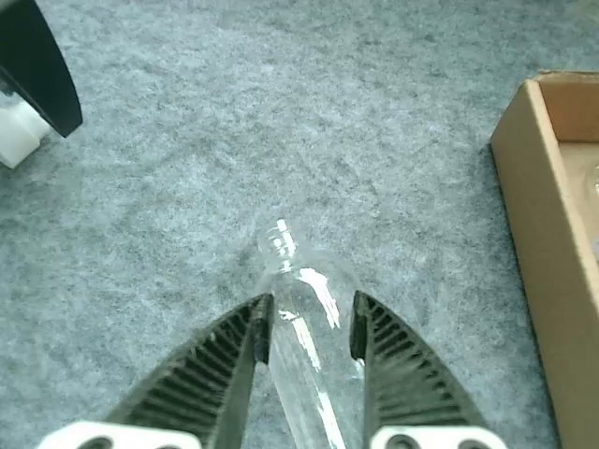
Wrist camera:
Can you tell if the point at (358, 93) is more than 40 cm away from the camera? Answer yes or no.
No.
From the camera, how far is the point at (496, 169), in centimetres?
The camera is 20.6 cm from the point at (496, 169).
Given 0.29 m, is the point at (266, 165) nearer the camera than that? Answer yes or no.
Yes.
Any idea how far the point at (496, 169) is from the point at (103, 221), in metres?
0.185 m
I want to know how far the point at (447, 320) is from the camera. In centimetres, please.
The point at (447, 320) sits about 17.4 cm away.
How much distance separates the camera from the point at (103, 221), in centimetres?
That's 18.7 cm.
